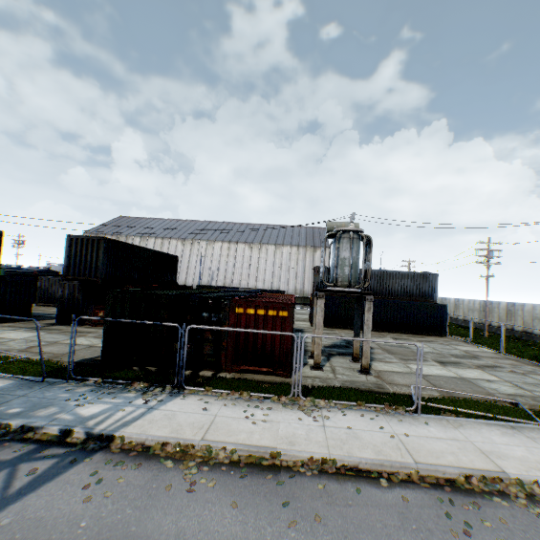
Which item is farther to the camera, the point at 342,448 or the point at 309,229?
the point at 309,229

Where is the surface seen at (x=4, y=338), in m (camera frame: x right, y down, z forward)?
(-13.51, 3.53, 15.85)

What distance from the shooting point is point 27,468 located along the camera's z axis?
5.96 m

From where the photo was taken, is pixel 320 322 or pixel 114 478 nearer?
pixel 114 478

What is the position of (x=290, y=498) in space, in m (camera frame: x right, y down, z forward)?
(0.38, 4.18, 5.53)

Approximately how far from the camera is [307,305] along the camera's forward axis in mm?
53824

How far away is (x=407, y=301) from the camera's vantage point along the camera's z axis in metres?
30.2

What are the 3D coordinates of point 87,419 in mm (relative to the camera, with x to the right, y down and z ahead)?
(-4558, 3745, 7717)

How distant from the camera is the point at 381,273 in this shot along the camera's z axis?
30.7m

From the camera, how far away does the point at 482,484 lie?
6.23 m

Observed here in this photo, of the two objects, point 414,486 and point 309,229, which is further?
point 309,229

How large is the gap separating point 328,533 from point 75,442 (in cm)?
578

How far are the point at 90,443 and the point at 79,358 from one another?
23.9 ft

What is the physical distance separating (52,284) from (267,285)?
1276 inches

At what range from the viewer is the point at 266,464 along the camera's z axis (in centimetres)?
653

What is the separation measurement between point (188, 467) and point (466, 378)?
42.9 ft

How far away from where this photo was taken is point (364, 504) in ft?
18.0

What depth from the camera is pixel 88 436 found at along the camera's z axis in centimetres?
713

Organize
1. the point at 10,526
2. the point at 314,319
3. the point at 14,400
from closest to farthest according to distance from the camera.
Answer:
1. the point at 10,526
2. the point at 14,400
3. the point at 314,319

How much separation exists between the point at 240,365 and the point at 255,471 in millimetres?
6121

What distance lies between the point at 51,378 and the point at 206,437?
22.1ft

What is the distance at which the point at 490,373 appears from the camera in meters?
15.1

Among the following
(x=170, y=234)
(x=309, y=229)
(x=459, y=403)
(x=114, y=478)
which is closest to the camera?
(x=114, y=478)
